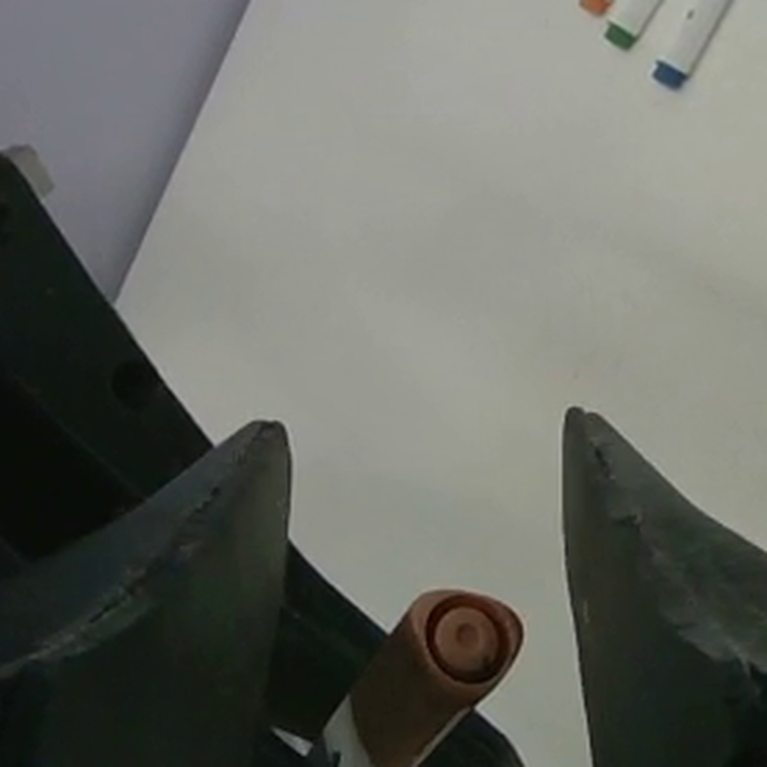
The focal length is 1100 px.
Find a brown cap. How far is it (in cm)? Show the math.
Position in the image: (452, 643)
Opposite edges: (391, 636), (465, 710)
Size in pixels = √((465 − 391)² + (710 − 636)²) = 105 px
True size ≈ 1.2 cm
Distance from the camera = focal length × true size / size in pixels = 1100 × 1.2 / 105 = 12.6 cm
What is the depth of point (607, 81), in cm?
44.1
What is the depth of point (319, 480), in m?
0.518
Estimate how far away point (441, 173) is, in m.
0.514
